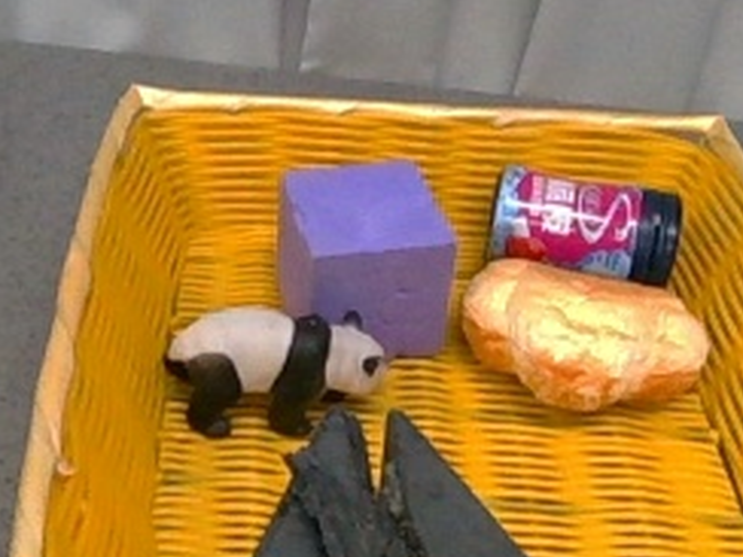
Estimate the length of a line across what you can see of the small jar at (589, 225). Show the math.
True size ~ 7.6 cm
Opposite edges: (494, 209), (677, 240)
Size in pixels = sqrt((677 - 494)**2 + (240 - 209)**2) = 186 px
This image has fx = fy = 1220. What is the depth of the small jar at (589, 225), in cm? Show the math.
Depth = focal length * true size / size in pixels = 1220 * 7.6 / 186 = 49.8 cm
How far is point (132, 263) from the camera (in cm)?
49.1
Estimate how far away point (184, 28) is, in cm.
70.8
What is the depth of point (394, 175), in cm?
49.9
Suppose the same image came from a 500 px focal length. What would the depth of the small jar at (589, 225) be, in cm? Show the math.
Depth = focal length * true size / size in pixels = 500 * 7.6 / 186 = 20.4 cm
